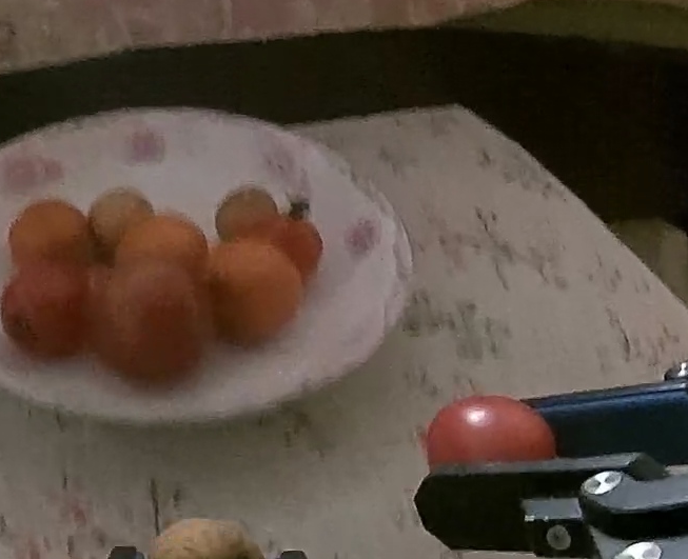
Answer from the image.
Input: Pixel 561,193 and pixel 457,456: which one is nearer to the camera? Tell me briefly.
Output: Closer: pixel 457,456
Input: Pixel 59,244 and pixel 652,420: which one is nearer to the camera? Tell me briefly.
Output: Closer: pixel 652,420
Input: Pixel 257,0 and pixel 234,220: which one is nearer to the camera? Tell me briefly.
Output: Closer: pixel 234,220
